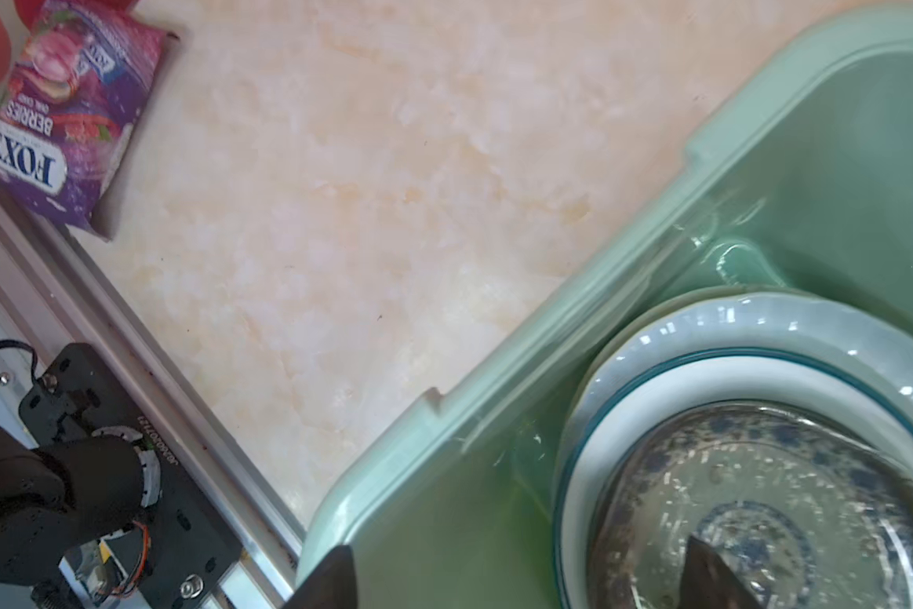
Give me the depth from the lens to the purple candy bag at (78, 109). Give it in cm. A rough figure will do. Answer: 38 centimetres
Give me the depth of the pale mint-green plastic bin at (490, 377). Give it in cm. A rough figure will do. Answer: 15 centimetres
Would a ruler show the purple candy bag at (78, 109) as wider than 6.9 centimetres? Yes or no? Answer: yes
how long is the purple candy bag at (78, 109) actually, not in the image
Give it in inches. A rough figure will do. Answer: 6 inches
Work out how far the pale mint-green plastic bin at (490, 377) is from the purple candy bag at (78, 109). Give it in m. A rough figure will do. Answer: 0.41 metres
